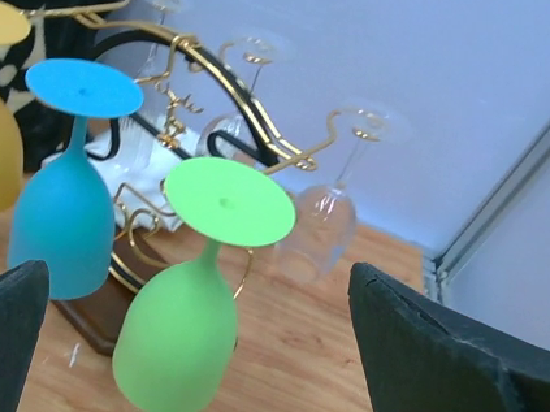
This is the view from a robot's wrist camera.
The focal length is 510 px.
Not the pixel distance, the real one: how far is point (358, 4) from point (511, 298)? 42.3 cm
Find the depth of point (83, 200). 35.3 cm
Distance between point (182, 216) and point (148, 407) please 15.9 cm
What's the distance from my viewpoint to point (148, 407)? 33.3 cm
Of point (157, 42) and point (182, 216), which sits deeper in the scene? point (157, 42)
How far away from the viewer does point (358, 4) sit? 67.8 cm
